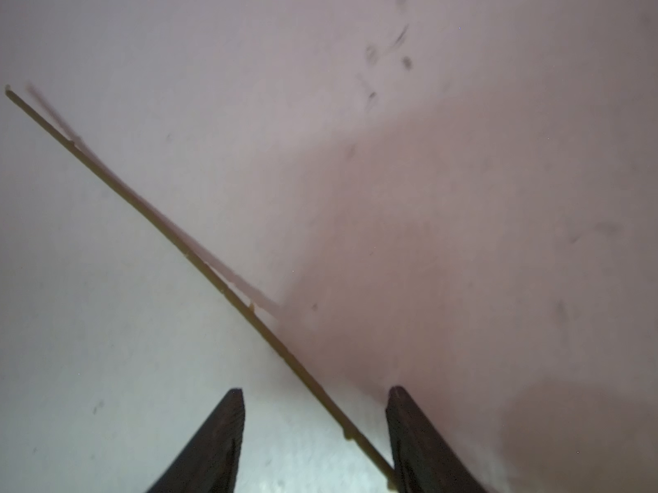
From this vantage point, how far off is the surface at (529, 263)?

4 inches

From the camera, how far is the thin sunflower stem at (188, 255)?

5 inches

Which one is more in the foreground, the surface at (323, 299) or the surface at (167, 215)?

The surface at (323, 299)

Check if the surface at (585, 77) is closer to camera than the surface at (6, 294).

Yes

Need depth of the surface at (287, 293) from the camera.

5 inches

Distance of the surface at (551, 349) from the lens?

4 inches

